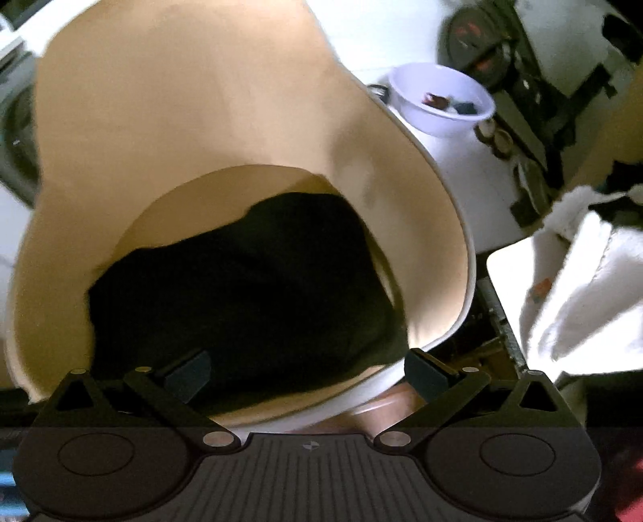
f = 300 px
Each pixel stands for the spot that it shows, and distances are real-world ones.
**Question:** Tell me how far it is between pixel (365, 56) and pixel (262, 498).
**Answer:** 39.6 cm

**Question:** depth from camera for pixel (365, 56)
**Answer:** 28.2 cm

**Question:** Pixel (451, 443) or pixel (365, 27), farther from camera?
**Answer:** Pixel (365, 27)

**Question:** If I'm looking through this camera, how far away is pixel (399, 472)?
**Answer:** 4.5 cm

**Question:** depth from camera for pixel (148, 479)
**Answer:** 3.9 cm

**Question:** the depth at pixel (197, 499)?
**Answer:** 3.7 cm

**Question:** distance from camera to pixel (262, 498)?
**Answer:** 4.0 cm

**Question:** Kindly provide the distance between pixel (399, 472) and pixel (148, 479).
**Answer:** 4.6 cm

